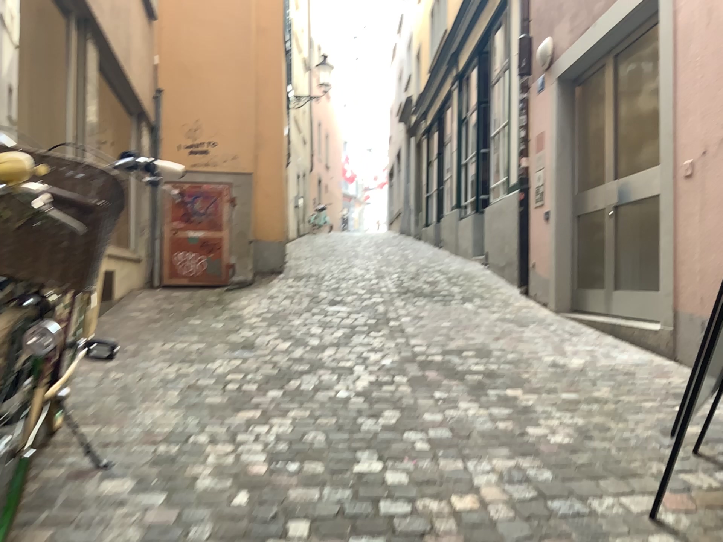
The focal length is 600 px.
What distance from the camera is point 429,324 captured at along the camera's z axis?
15.7 ft

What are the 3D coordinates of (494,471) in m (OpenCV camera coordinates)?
(0.50, 0.72, 2.16)

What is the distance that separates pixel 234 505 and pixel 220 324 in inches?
116

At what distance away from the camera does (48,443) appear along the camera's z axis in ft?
7.60

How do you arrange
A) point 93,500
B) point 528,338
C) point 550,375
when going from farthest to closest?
point 528,338, point 550,375, point 93,500

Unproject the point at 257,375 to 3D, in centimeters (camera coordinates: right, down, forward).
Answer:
(-55, 58, 336)

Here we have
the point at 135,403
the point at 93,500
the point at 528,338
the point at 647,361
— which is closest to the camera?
the point at 93,500

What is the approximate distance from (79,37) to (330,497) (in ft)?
11.9

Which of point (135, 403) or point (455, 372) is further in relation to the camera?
point (455, 372)

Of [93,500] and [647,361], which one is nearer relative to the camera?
[93,500]

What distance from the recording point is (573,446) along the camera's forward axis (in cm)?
238

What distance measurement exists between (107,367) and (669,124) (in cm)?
365

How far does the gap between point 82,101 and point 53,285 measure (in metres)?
3.32

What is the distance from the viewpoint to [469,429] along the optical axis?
259 cm

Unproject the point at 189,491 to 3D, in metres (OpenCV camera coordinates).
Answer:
(-0.54, 0.72, 1.97)

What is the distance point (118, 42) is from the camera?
4887 millimetres

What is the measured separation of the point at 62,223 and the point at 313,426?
1525mm

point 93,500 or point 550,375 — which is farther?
point 550,375

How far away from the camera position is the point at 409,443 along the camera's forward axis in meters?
2.42

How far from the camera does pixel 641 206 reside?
4.19m

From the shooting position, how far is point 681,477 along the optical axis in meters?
2.08

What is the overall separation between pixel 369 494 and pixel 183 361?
77.3 inches

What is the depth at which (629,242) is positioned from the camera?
14.5 ft
